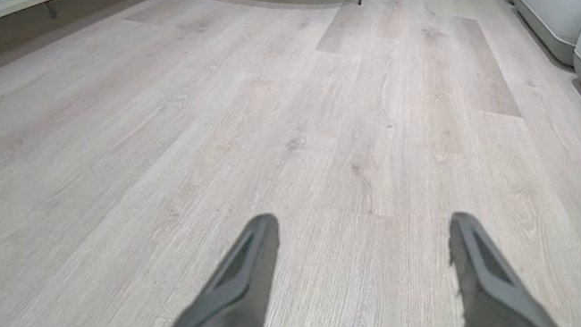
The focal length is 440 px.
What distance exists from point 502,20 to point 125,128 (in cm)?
210.2

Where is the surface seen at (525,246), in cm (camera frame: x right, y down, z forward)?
(46.9, 16.7, 81.0)

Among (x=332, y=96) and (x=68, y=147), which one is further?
(x=332, y=96)

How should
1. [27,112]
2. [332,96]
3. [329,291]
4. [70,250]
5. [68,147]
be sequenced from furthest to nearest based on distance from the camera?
[332,96] → [27,112] → [68,147] → [70,250] → [329,291]

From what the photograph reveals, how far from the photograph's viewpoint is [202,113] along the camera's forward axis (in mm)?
1225

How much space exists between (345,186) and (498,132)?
569mm

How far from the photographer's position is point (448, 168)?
104.7 cm

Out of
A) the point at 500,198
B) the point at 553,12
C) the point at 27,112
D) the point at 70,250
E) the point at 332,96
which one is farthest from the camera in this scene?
the point at 553,12

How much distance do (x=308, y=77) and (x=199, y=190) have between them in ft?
2.23

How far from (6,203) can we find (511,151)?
1159 millimetres

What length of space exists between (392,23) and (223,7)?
2.624 ft

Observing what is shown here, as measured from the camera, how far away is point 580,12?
1583 millimetres

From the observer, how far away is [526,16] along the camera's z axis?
2.26 metres

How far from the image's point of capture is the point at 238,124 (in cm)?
118.3

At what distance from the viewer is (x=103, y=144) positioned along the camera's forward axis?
1.09 metres

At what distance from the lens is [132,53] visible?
1560 mm

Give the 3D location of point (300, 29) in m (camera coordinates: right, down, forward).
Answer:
(0.045, -0.580, 1.908)

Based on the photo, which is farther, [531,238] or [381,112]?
[381,112]

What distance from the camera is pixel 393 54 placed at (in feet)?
5.66

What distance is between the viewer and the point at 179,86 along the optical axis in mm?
1361

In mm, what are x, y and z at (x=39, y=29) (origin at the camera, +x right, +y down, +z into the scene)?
(-873, -472, 1708)

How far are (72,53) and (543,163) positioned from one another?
1484 mm

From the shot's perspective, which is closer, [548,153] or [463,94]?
[548,153]
